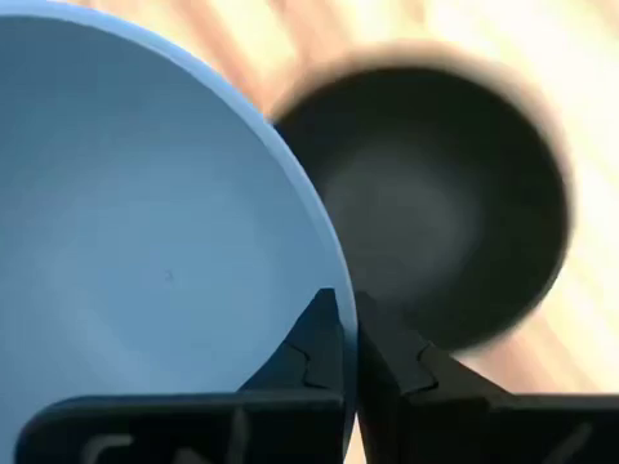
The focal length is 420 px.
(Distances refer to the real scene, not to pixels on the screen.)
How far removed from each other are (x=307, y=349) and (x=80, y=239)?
0.09m

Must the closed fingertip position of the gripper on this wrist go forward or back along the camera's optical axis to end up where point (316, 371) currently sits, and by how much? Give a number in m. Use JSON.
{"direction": "back", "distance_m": 0.045}

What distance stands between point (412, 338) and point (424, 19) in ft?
1.07

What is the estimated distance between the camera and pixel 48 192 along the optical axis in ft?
0.40

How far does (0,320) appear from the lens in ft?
0.42

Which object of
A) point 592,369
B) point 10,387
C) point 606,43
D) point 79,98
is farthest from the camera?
point 606,43

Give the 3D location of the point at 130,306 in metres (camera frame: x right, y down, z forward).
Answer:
(-0.057, 0.024, 0.134)

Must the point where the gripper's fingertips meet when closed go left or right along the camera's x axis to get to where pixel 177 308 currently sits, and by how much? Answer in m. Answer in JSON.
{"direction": "left", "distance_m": 0.053}

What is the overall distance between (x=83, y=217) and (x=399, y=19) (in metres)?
0.30

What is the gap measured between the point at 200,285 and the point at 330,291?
0.05 m

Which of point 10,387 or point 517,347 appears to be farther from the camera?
point 517,347

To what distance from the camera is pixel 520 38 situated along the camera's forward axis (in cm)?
31.9

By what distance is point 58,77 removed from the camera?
0.10 metres

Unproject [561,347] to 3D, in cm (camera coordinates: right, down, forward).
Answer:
(16.5, 7.6, 27.0)

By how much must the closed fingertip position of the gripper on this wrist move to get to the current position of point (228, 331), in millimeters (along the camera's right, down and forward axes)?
(-36, 11, 19)

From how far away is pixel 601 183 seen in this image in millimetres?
289

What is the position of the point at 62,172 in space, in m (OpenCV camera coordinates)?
(-0.071, -0.017, 0.119)

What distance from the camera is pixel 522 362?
27.2cm

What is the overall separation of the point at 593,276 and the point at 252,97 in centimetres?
28.2

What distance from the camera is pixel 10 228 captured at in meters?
0.12

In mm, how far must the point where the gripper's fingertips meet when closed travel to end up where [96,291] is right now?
83

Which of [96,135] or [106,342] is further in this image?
[106,342]

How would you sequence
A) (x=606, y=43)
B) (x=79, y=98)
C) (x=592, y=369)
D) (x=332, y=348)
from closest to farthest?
(x=332, y=348) < (x=79, y=98) < (x=592, y=369) < (x=606, y=43)

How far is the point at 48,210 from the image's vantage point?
12.4 centimetres

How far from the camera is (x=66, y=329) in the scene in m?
0.14

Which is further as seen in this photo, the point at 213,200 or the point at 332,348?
the point at 213,200

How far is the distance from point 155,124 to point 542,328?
0.27 meters
